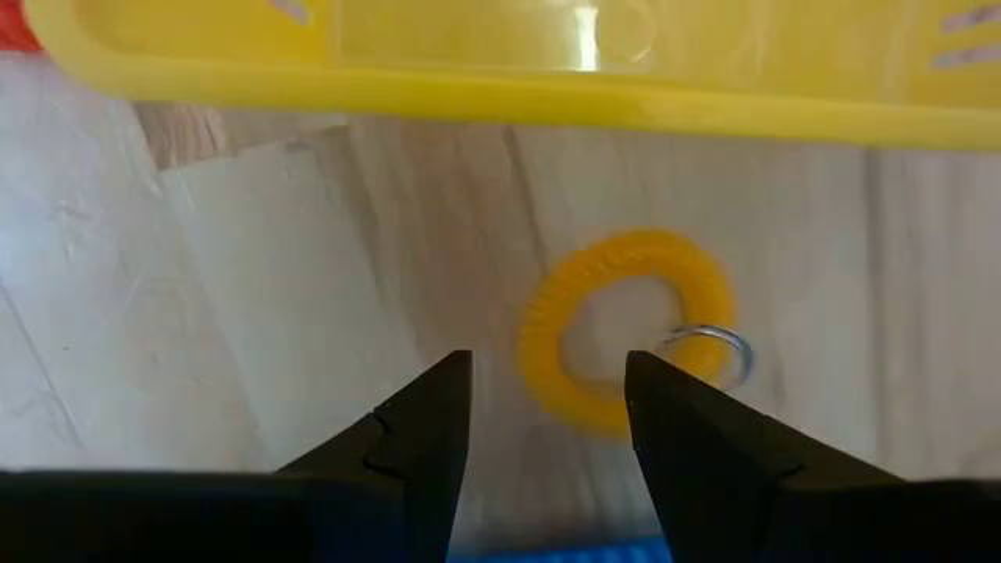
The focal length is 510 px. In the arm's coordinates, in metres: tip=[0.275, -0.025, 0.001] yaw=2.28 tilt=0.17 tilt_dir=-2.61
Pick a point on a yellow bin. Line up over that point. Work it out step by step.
Yellow bin: at (861, 71)
Spot straight below the gripper: (543, 347)
Gap right in the picture ≈ 0.069 m
Gap up in the picture ≈ 0.065 m
Picture right, in the arm's axes = (cos(yaw), sin(yaw)) = (cos(2.28), sin(2.28)) = (-0.651, 0.759)
Picture up, in the arm's axes = (-sin(yaw), cos(yaw)) = (-0.759, -0.651)
Move = gap right · picture right + gap up · picture up = 0.069 · (-0.651, 0.759) + 0.065 · (-0.759, -0.651) = (-0.094, 0.010) m
Target = tip + move = (0.275, -0.025) + (-0.094, 0.010) = (0.181, -0.015) m
Length of the move = √((-0.094)² + 0.010²) = 0.095 m
Lined up to begin with (within 0.02 m)? 0.095 ≥ 0.02, so no
